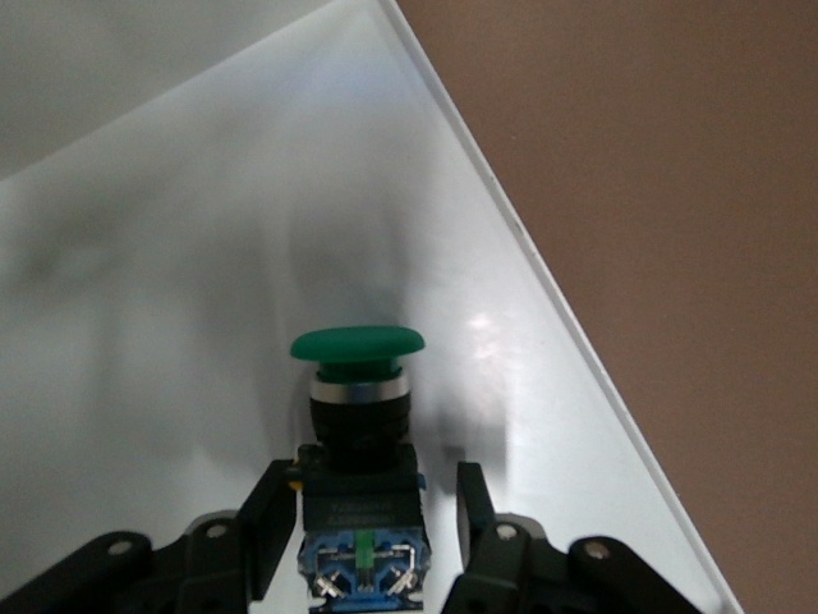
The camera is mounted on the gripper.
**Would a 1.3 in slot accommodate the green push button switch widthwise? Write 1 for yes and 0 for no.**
1

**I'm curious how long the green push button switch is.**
roughly 1.3 in

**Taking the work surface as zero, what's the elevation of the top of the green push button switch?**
roughly 1.3 in

